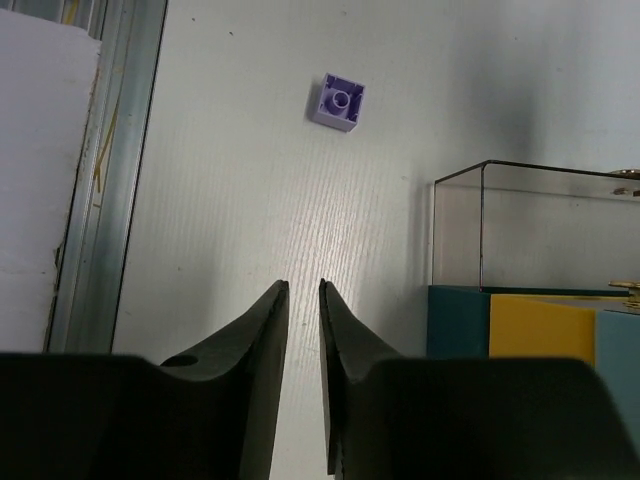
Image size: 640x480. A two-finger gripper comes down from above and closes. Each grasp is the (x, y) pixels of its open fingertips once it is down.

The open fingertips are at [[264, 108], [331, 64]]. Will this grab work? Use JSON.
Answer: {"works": false, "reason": "slips"}

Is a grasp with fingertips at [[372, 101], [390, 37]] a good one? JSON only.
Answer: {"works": false, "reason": "misses"}

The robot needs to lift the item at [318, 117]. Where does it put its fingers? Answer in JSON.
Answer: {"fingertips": [[302, 96], [367, 117]]}

